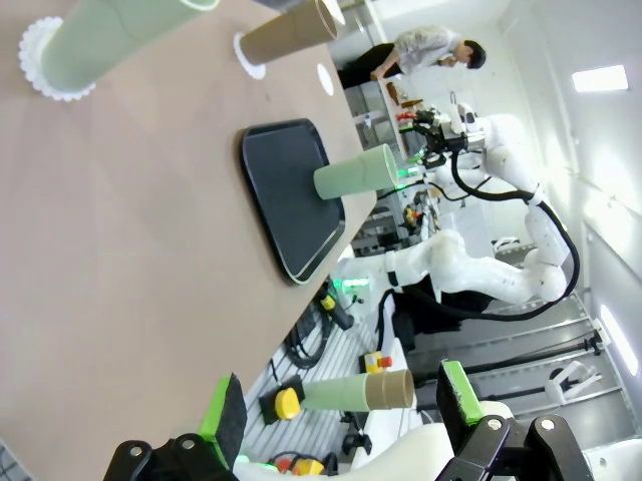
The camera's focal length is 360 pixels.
| the white ceiling located at (612,150) distance from lens | 2.5 metres |
| the white ceiling located at (612,150)–the bright rectangular light panel located at (601,79) distance | 0.7 metres |
| the point at (293,19) camera distance | 0.5 metres |
